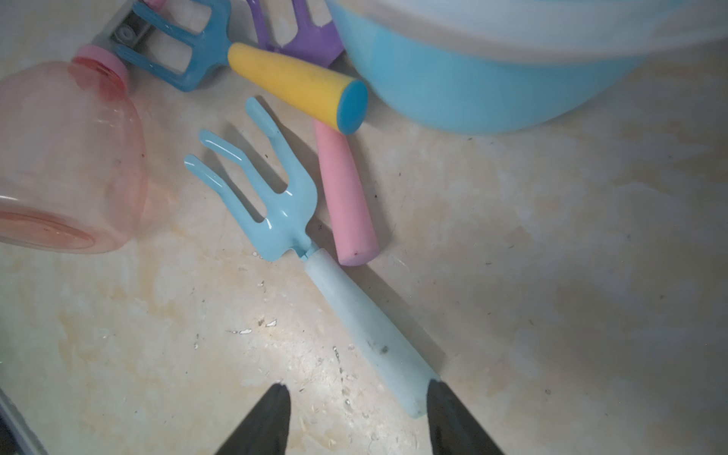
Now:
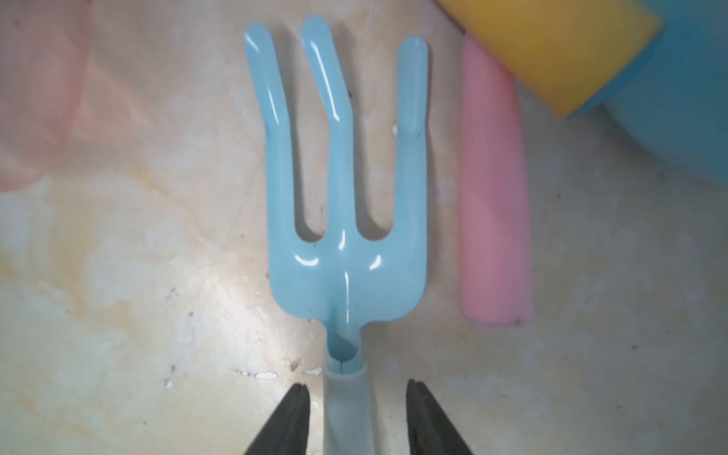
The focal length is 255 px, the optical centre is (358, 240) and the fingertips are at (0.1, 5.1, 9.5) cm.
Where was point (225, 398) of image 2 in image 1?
[225, 350]
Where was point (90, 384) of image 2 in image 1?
[159, 352]
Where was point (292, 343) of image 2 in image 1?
[257, 307]
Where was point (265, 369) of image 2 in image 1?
[245, 327]
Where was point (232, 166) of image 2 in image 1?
[215, 213]
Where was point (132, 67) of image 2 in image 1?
[167, 178]
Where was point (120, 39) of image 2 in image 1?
[161, 166]
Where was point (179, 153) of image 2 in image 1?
[190, 213]
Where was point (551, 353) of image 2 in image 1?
[422, 280]
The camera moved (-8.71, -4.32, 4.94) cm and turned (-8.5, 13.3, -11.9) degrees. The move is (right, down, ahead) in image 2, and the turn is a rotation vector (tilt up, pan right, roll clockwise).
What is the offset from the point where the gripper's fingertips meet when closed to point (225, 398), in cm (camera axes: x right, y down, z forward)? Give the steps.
Match in image 1: (225, 350)
Lens distortion: small
With the camera's turn undone = (225, 350) rotated by (8.5, -13.3, 11.9) degrees = (127, 283)
Shift in y = 283 − 398 = -115 px
Pixels from centre = 283 − 240 = 43 px
Depth = (focal length × move down − pixels from centre × move ahead) ÷ shift = (255 × (-4.32) − 43 × 4.94) ÷ (-115) = (-1101.6 − 212.42) ÷ (-115) = -1314.02 ÷ (-115) = 11.4 cm
Right of the camera ≈ -6.0 cm
Down from the camera ≈ 6.6 cm
Offset = (right, down, depth) − fingertips = (-6.0, 6.6, 11.4) − (0.1, 5.1, 9.5) = (-6.1, 1.5, 1.9) cm
Between the fingers? no
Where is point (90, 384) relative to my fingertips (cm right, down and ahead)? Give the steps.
Match in image 1: (159, 352)
Lens distortion: small
With the camera's turn undone = (159, 352) rotated by (8.5, -13.3, 11.9) degrees = (33, 274)
Shift in y = 274 − 384 = -110 px
Pixels from centre = 274 − 240 = 34 px
Depth = (focal length × move down − pixels from centre × move ahead) ÷ shift = (255 × (-4.32) − 34 × 4.94) ÷ (-110) = (-1101.6 − 167.96) ÷ (-110) = -1269.56 ÷ (-110) = 11.5 cm
Right of the camera ≈ -12.2 cm
Down from the camera ≈ 6.0 cm
Offset = (right, down, depth) − fingertips = (-12.2, 6.0, 11.5) − (0.1, 5.1, 9.5) = (-12.3, 0.9, 2.0) cm
Between the fingers? no
